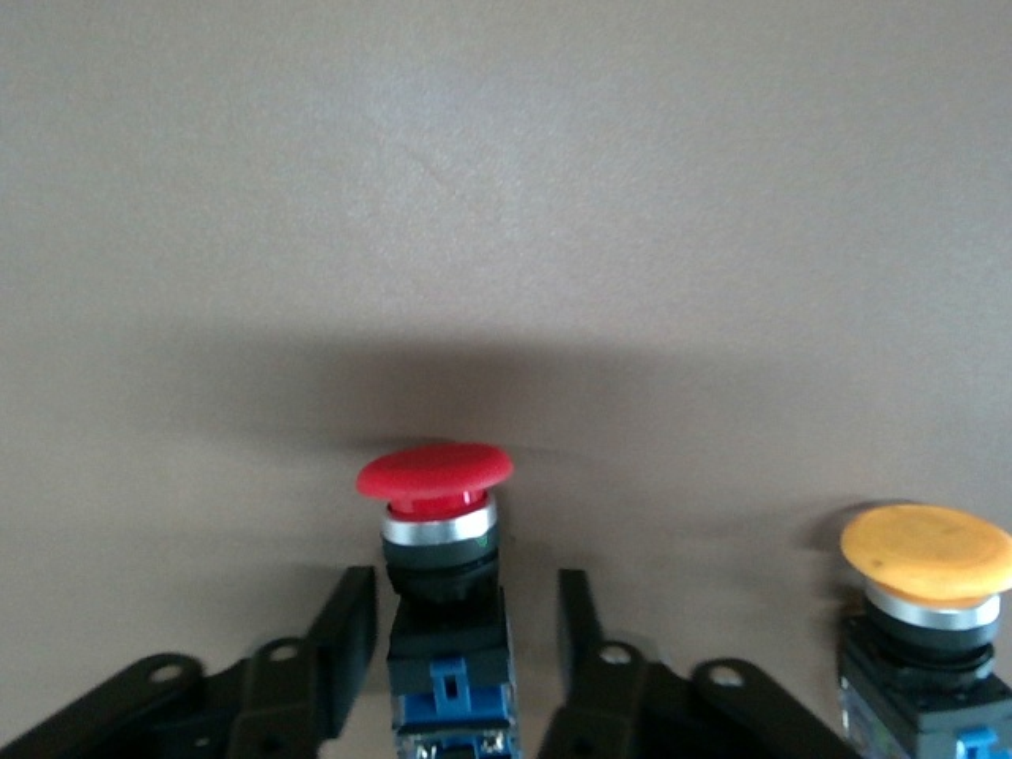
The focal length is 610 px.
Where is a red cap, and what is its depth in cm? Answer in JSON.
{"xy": [430, 483], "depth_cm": 15.3}
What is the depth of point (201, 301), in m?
0.160
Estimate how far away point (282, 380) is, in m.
0.165
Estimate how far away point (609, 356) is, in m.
0.168
